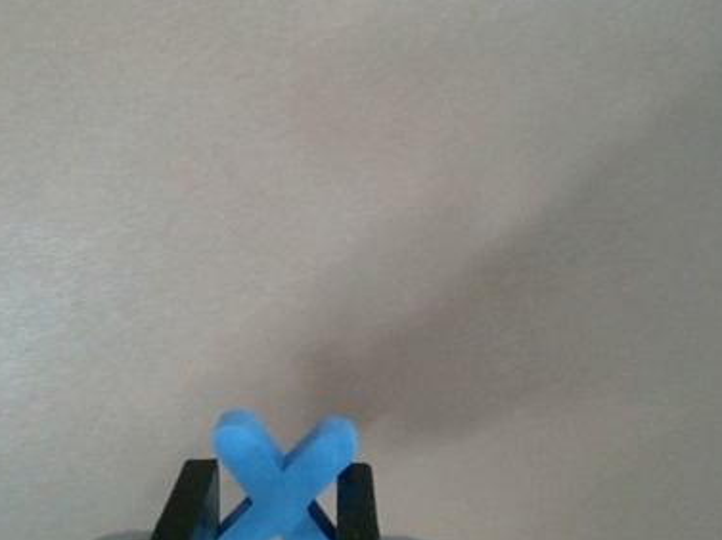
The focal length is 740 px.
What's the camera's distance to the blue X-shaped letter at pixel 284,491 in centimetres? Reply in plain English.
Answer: I'd estimate 15.3 cm.
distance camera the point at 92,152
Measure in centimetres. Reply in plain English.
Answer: 18.7 cm, roughly.
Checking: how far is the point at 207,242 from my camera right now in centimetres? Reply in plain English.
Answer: 19.2 cm.
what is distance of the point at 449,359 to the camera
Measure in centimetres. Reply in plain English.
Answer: Approximately 19.8 cm.
